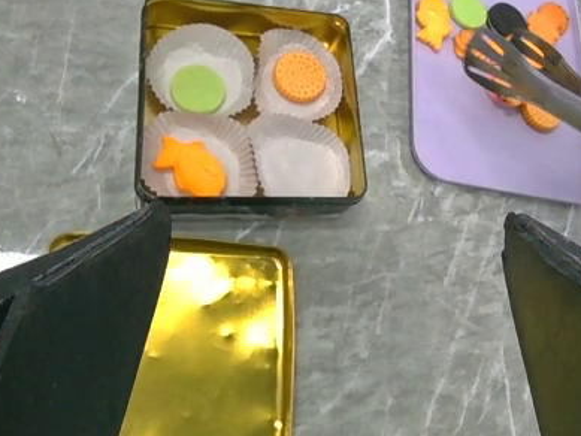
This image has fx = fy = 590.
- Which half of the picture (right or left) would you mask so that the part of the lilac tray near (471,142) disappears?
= right
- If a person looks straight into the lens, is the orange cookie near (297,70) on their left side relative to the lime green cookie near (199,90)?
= yes
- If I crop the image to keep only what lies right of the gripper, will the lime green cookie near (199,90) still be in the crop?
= no
